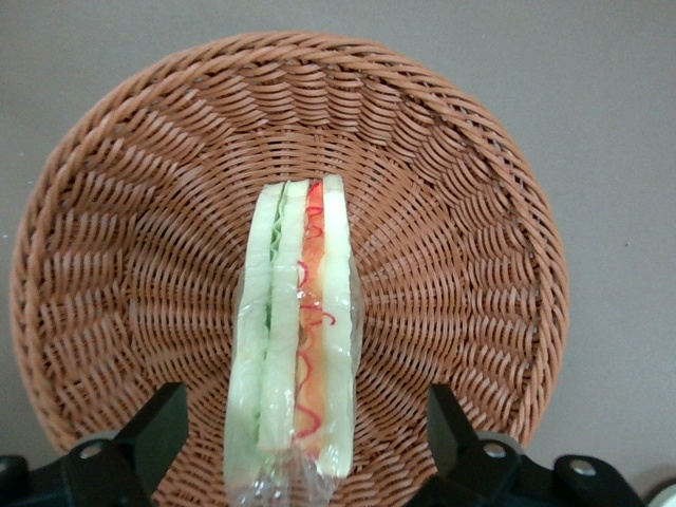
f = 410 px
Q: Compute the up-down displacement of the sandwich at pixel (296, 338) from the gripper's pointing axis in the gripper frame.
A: 1.9 cm up
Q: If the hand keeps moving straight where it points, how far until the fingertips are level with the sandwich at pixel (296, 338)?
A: 0.8 cm
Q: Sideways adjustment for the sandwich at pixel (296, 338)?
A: 0.6 cm to the left
